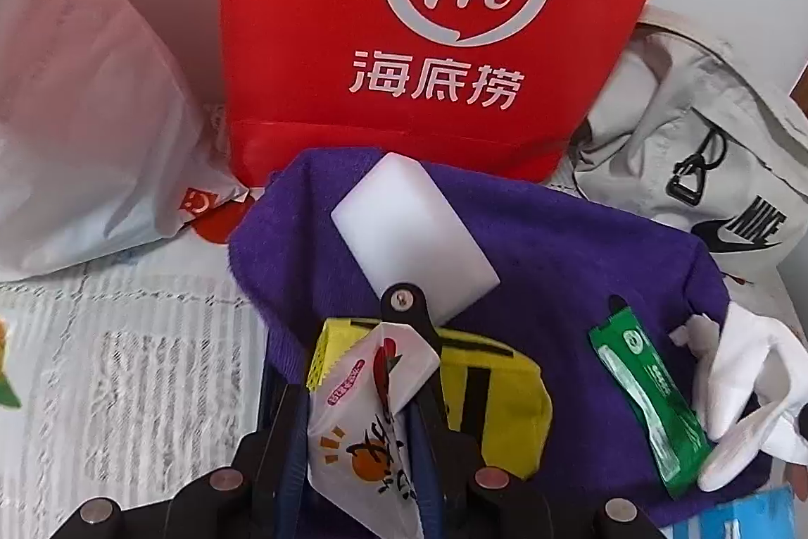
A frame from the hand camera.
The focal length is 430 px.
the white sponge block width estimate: 5 centimetres
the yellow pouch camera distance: 18 centimetres
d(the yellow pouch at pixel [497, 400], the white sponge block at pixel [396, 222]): 10 centimetres
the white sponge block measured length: 8 centimetres
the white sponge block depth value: 21 centimetres
